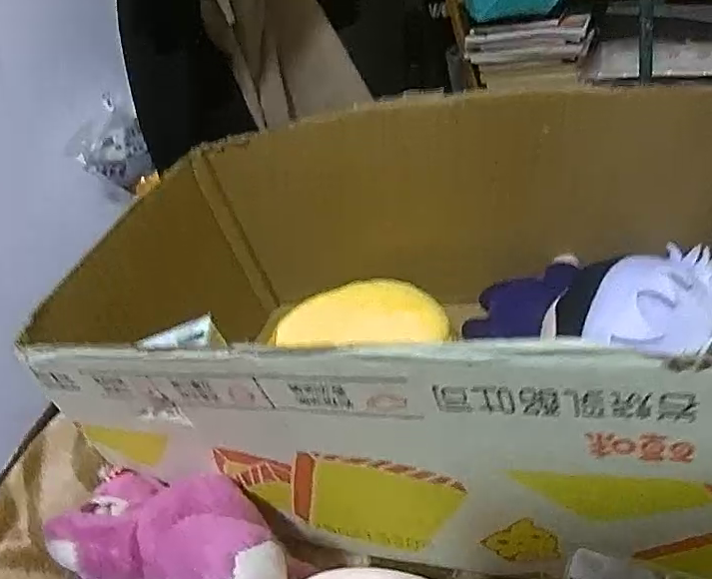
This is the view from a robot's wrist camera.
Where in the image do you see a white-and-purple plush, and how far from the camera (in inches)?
(639,301), 7 inches

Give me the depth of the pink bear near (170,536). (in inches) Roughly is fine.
It's about 7 inches away.

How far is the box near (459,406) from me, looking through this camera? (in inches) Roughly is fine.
Maybe 5 inches.

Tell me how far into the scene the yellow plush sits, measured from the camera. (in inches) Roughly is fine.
Depth: 10 inches.

